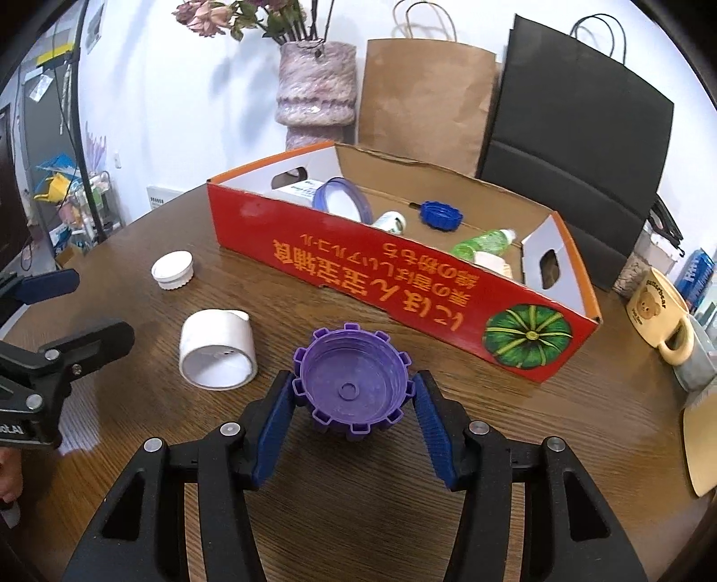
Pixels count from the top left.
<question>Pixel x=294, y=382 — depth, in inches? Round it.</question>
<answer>4 inches</answer>
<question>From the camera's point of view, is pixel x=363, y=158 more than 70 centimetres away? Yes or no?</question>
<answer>No</answer>
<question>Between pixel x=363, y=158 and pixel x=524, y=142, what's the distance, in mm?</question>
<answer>222 millimetres</answer>
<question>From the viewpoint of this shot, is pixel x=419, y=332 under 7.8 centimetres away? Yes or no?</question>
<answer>No</answer>
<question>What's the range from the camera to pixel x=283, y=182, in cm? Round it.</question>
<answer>29 centimetres</answer>
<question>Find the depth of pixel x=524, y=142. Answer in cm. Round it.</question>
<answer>24 centimetres</answer>
